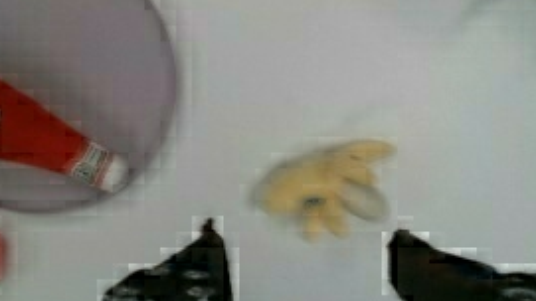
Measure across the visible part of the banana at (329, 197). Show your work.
Real size ≈ 8.3 cm
Opposite edges: (316, 148), (339, 234)
Size in the image = sqrt((339 - 316)^2 + (234 - 148)^2) = 89 px
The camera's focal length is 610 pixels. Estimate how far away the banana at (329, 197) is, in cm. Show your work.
Depth = focal length * real size / size in the image = 610 * 8.3 / 89 = 56.9 cm
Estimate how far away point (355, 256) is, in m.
0.57
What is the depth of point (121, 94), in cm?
57.0
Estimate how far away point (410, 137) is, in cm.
57.5
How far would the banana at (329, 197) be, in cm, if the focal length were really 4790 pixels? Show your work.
Depth = focal length * real size / size in the image = 4790 * 8.3 / 89 = 446.7 cm
